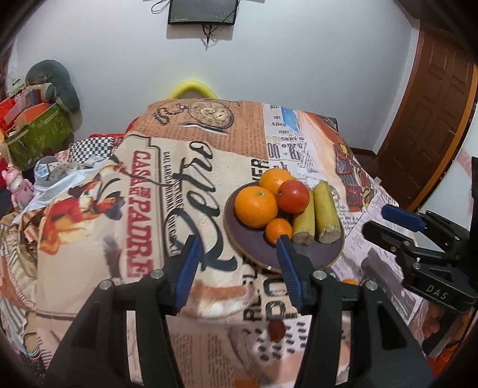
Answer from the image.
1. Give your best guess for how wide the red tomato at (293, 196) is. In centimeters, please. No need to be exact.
5 centimeters
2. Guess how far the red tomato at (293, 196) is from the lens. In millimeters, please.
236 millimeters
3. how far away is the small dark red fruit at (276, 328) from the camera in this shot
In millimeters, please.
158 millimeters
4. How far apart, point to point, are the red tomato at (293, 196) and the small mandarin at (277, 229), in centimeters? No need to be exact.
5 centimeters
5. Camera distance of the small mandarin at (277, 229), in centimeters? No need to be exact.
23 centimeters
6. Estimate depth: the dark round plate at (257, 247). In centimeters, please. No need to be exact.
23 centimeters
